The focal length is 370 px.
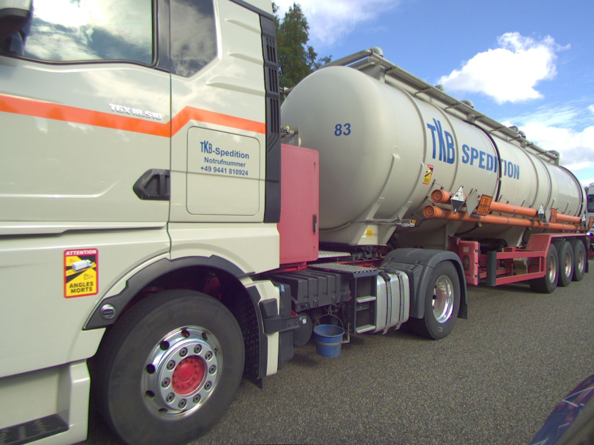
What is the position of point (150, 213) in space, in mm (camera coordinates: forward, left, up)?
(2248, 912, 52)

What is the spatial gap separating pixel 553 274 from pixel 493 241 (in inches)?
57.7

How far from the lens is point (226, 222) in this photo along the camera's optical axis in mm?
2627

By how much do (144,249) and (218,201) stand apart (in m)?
0.62

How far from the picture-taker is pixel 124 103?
2098mm

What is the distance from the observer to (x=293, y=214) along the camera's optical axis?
3.49 m

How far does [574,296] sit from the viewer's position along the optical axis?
7.65m

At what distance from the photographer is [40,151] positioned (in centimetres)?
184

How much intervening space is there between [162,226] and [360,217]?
2962mm

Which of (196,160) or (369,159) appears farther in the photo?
(369,159)

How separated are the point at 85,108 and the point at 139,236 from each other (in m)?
0.75

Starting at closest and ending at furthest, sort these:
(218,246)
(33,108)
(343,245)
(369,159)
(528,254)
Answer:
(33,108) < (218,246) < (369,159) < (343,245) < (528,254)

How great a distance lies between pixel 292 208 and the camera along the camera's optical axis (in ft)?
11.3

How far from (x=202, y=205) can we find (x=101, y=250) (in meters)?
0.71

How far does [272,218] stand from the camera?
2926 mm

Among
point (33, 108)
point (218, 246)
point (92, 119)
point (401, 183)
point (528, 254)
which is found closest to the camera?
point (33, 108)

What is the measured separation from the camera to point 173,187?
7.57ft

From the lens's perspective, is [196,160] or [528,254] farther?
[528,254]

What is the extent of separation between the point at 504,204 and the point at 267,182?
4889mm

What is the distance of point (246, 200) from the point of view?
8.94 ft

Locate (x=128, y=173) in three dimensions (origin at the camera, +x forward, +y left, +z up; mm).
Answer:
(2128, 998, 280)

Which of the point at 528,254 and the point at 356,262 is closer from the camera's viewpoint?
the point at 356,262

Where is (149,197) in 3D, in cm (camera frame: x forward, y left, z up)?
(222, 91, 15)
